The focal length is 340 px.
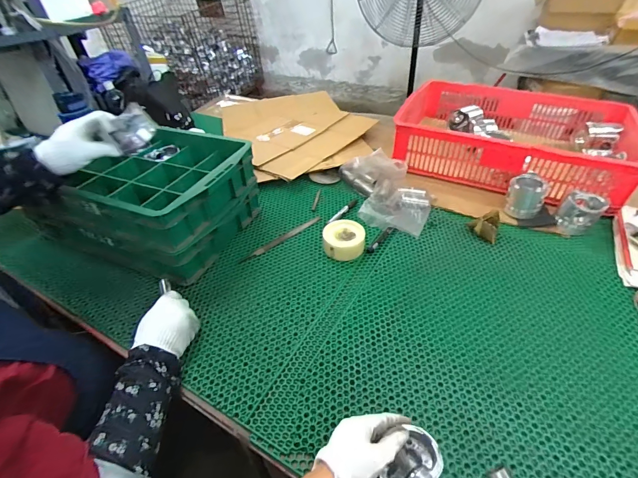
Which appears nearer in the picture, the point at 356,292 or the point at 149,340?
the point at 149,340

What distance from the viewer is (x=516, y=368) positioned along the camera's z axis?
0.559m

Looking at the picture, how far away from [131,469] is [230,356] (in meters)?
0.200

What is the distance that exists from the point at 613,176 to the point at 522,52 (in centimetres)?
144.8

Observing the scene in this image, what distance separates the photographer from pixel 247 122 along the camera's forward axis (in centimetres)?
129.2

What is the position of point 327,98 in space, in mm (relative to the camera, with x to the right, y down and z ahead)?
(35, -576, 1370)

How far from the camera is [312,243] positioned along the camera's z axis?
2.707 ft

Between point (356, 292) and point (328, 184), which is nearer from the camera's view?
point (356, 292)

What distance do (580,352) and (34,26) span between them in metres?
1.530

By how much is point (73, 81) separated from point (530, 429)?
1.604 metres

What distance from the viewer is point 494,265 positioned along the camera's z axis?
29.02 inches

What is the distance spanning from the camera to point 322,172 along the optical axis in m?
1.039

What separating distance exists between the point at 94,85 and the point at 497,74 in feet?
8.088

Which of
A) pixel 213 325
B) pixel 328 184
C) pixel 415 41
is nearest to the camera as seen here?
pixel 213 325

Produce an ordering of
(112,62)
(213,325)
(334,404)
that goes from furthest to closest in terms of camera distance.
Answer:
(112,62), (213,325), (334,404)

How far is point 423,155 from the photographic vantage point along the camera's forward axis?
3.171 feet

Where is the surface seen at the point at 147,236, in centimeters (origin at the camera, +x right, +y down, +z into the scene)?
(-36.5, -0.4, 71.3)

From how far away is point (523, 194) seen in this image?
814mm

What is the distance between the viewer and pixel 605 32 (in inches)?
72.38

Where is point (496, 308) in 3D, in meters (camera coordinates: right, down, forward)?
(0.345, 0.136, 0.652)

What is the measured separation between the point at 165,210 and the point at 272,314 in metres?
0.279

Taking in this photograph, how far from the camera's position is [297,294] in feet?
2.309

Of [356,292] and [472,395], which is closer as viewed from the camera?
[472,395]
